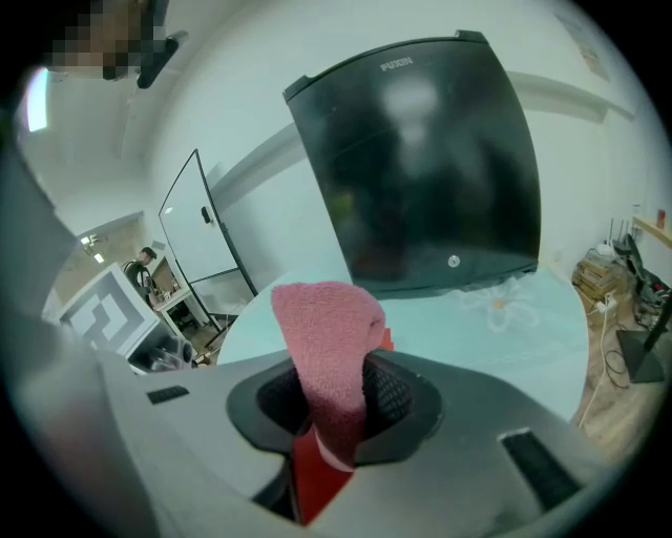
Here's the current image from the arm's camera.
Query: Check whether the camera can see a pink cloth.
Result: yes
